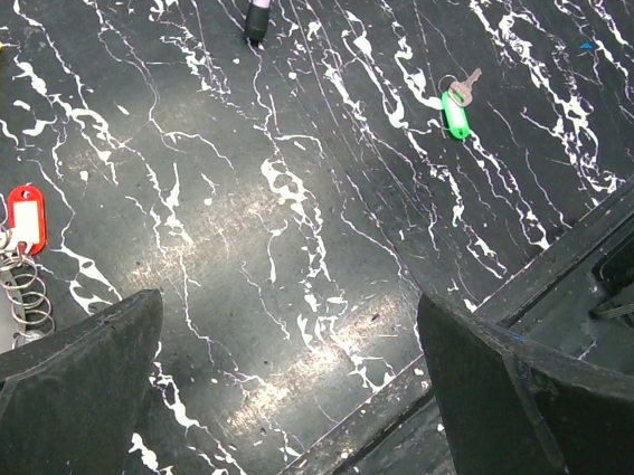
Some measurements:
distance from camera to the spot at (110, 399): 0.104 metres.
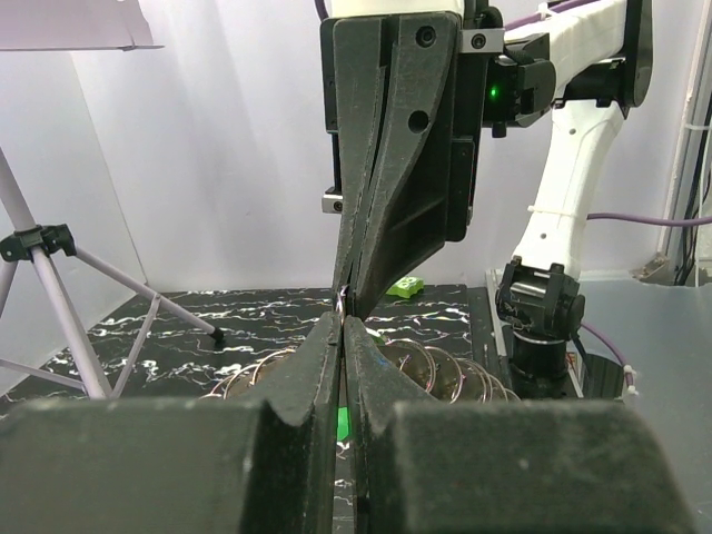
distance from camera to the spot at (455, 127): 0.195 metres.
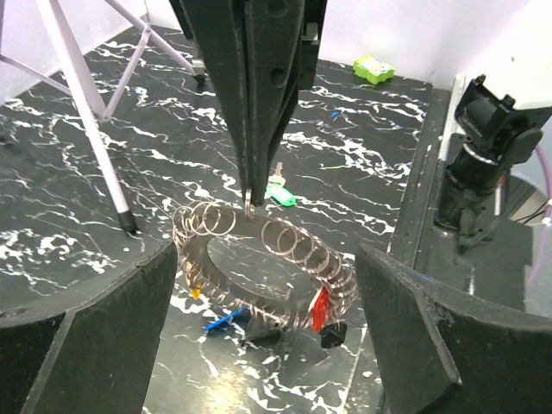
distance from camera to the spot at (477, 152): 0.419 metres.
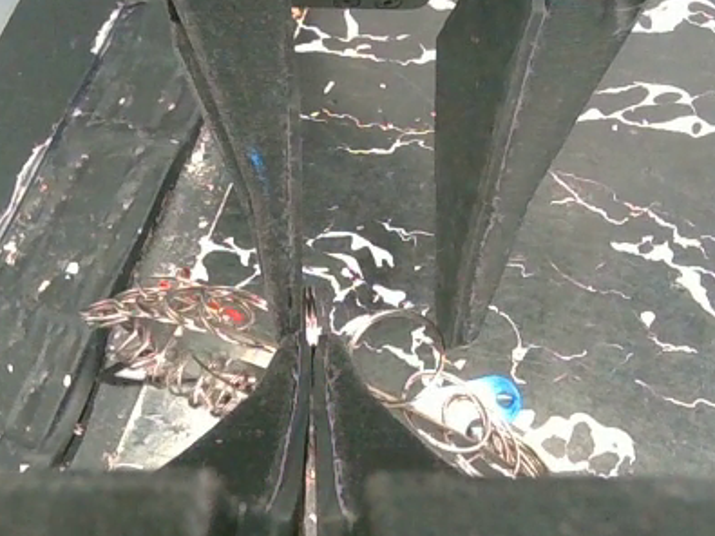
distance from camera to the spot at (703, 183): 0.330 metres.
